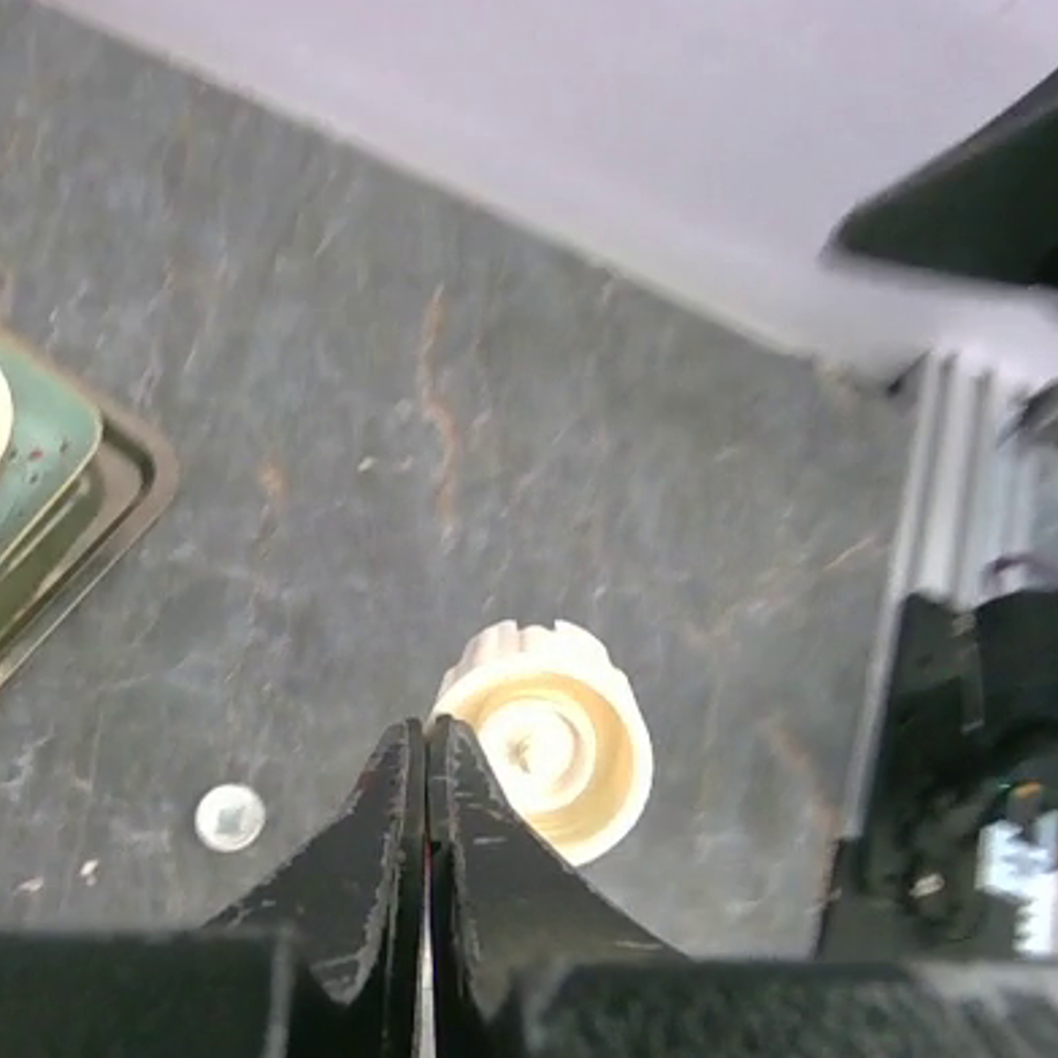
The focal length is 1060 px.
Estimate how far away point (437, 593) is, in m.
0.593
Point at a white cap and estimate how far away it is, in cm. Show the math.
Pixel: (558, 721)
Edge pixels: (481, 634), (635, 820)
Apparent size = sqrt((635 - 481)^2 + (820 - 634)^2) = 241 px
Real size: about 3.6 cm
Distance from the camera = focal length * real size / apparent size = 1060 * 3.6 / 241 = 15.8 cm
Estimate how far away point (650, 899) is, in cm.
54.8
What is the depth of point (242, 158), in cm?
69.5
